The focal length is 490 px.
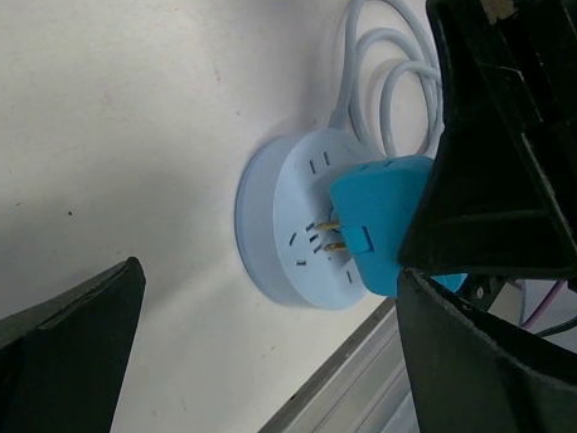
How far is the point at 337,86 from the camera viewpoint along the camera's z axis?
0.322 m

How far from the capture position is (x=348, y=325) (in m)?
0.321

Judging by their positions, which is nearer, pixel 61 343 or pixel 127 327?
pixel 61 343

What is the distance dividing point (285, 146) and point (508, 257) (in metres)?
0.122

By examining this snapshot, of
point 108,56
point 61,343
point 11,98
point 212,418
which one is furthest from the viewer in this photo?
point 212,418

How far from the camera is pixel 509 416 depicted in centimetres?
7.3

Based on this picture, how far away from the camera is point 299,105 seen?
0.295m

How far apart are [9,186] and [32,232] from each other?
0.019 metres

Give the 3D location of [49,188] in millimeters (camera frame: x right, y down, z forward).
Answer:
(-93, -11, 191)

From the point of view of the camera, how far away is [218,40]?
0.253 metres

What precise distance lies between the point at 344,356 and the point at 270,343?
0.069 m

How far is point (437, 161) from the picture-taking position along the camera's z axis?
0.604 feet

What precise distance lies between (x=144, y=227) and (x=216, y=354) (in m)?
0.074

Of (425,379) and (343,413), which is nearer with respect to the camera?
(425,379)

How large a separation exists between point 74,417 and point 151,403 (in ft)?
0.399

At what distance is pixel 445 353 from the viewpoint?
10.2cm

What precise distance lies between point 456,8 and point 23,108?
0.156m

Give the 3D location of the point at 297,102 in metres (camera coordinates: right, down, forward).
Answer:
(0.006, -0.068, 0.294)

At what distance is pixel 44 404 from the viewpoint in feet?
0.301

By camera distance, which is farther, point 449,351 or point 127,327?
point 127,327

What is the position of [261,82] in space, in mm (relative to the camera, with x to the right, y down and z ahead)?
(-15, -74, 273)

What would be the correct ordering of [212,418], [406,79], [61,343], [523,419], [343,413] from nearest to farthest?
[523,419]
[61,343]
[212,418]
[343,413]
[406,79]

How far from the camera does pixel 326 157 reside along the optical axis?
0.876ft
